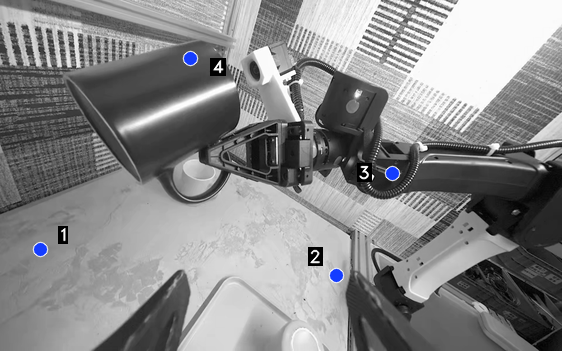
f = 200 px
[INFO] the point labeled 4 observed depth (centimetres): 14.0
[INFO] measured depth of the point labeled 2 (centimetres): 55.9
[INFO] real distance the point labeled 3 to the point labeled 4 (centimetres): 25.8
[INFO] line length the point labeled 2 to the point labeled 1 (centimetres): 65.1
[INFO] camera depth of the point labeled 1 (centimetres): 35.2
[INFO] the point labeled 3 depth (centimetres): 25.8
